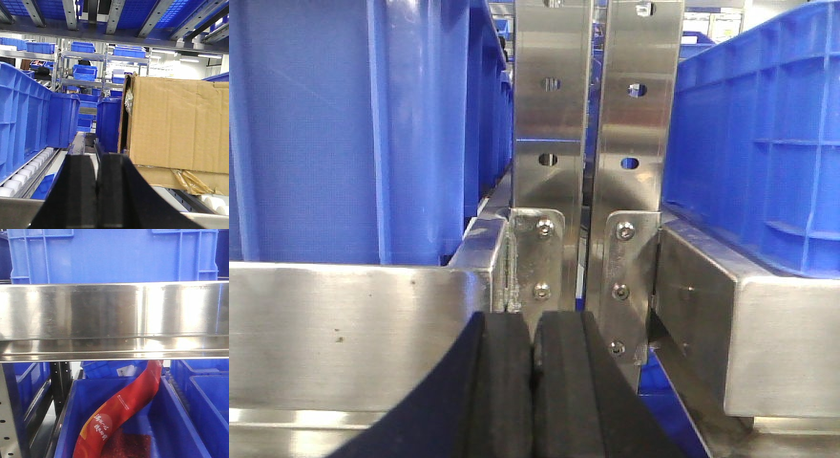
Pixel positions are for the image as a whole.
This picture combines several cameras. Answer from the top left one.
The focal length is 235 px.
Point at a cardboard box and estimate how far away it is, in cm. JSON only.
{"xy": [187, 125], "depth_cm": 40.8}
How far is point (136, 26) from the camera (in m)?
1.101
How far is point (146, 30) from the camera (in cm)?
106.7
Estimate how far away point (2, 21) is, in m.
1.048
